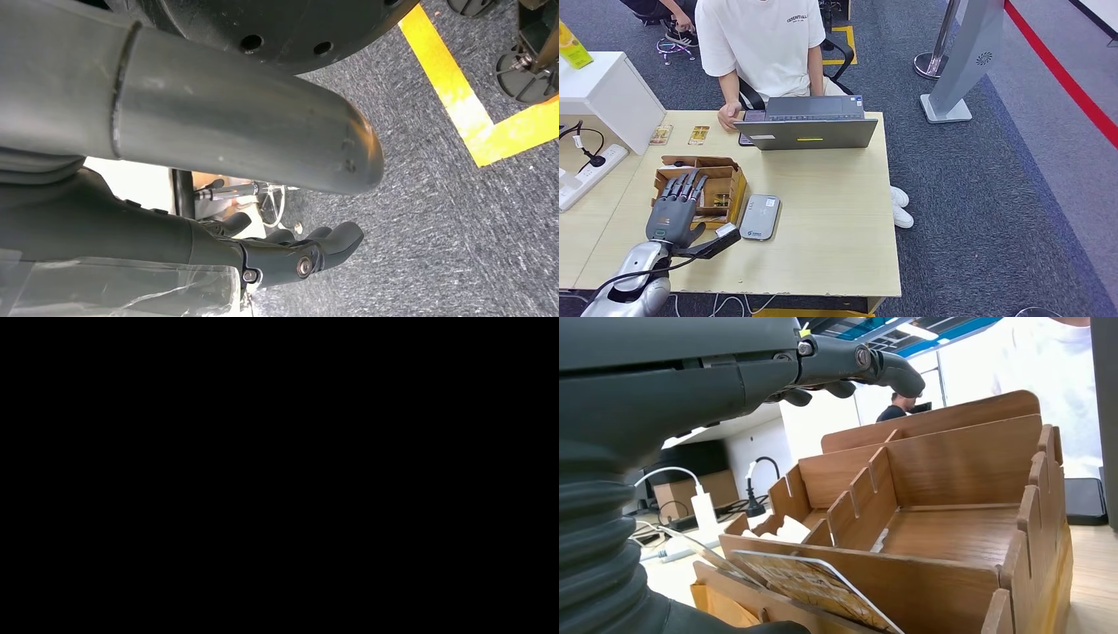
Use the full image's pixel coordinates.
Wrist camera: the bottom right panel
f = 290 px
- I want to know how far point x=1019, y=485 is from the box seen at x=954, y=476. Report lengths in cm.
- ~3 centimetres
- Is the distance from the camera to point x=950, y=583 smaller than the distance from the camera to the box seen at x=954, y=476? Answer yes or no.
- Yes
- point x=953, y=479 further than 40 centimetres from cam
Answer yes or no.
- No
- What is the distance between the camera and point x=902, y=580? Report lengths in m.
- ~0.10 metres
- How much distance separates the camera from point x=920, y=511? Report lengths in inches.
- ~8 inches
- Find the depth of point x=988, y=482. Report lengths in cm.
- ~16 centimetres
